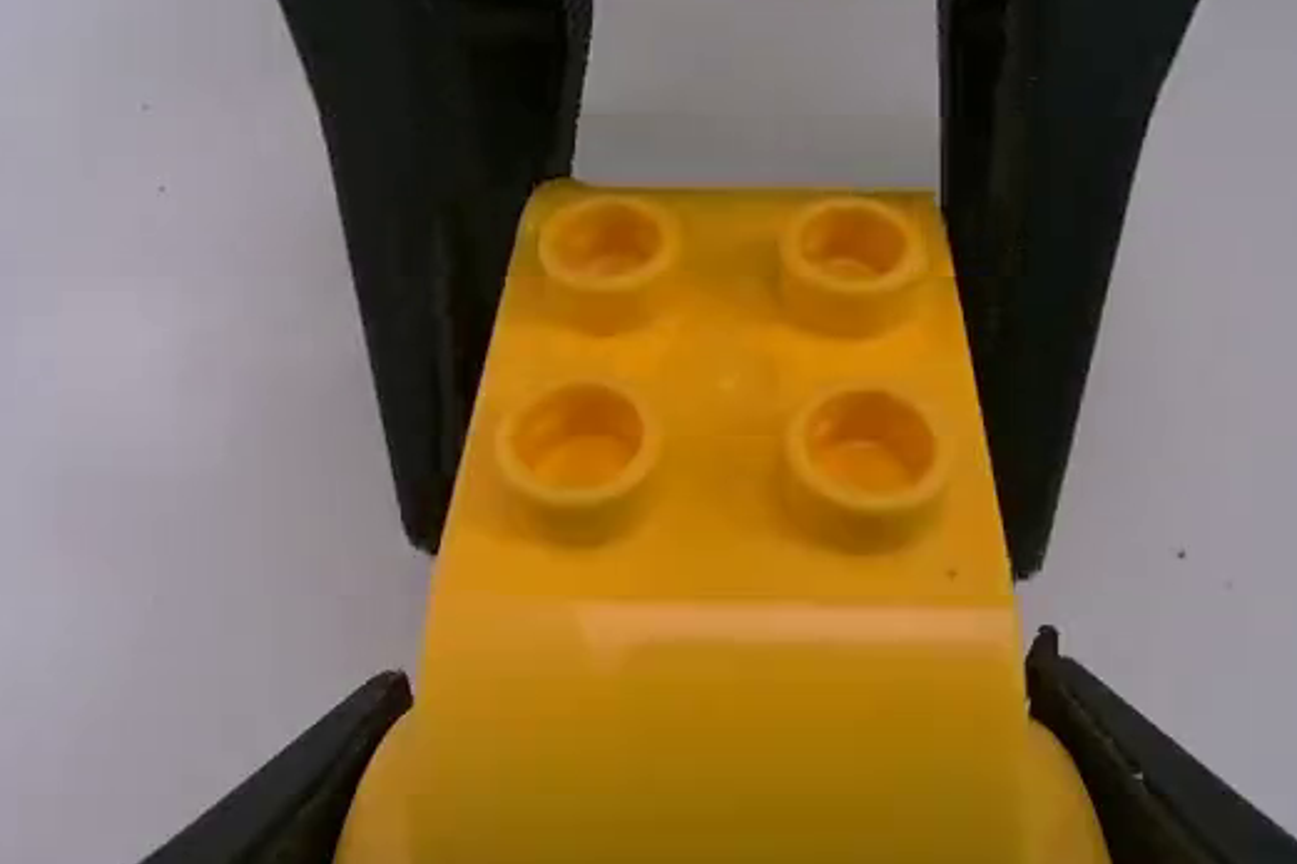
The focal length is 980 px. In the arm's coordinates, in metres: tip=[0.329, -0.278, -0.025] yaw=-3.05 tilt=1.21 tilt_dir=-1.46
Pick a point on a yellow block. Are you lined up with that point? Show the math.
Yellow block: pixel (720, 715)
Going straight down, the gripper lands at: (721, 718)
Error right in the image ≈ 0.002 m
Error up in the image ≈ -0.016 m
Image right, in the arm's axes = (cos(yaw), sin(yaw)) = (cos(-3.05), sin(-3.05)) = (-0.996, -0.091)
Image up, in the arm's axes = (-sin(yaw), cos(yaw)) = (0.091, -0.996)
Move = error right * image right + error up * image up = 0.002 * (-0.996, -0.091) + (-0.016) * (0.091, -0.996) = (-0.003, 0.016) m
New position = tip + move = (0.329, -0.278) + (-0.003, 0.016) = (0.326, -0.262) m
Distance to move = sqrt((-0.003)^2 + 0.016^2) = 0.016 m
Lined up (within 0.02 m)? 0.016 < 0.02, so yes
